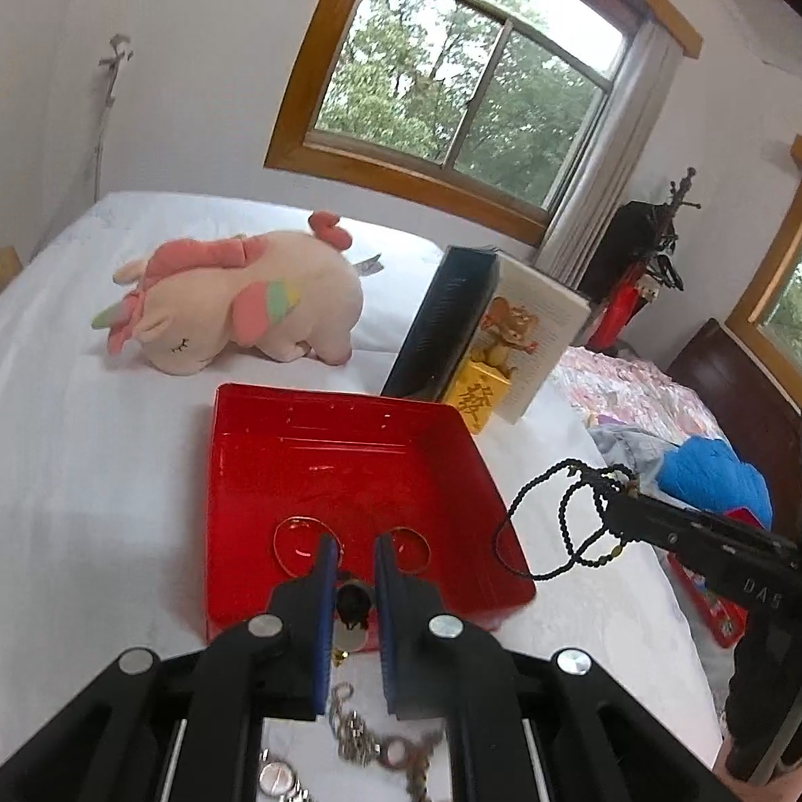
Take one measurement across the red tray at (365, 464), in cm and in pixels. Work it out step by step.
Real size ≈ 26.4 cm
Edges: (208, 512), (502, 500)
Size in the image = √((502 - 208)² + (512 - 500)²) = 294 px
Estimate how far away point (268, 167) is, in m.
1.458
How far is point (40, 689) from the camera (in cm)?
19.6
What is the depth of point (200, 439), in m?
0.396
